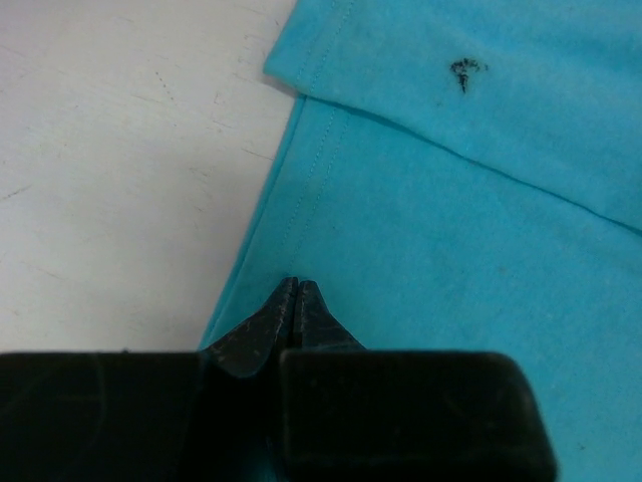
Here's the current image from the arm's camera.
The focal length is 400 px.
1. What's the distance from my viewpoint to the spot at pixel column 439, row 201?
Depth: 151 mm.
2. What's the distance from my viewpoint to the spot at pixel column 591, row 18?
Depth: 143 mm.
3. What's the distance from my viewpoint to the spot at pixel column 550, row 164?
Depth: 146 mm.
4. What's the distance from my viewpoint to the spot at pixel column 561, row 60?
Depth: 145 mm.
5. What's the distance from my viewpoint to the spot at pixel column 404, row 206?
Depth: 152 mm.
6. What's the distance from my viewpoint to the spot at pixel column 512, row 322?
Depth: 150 mm.
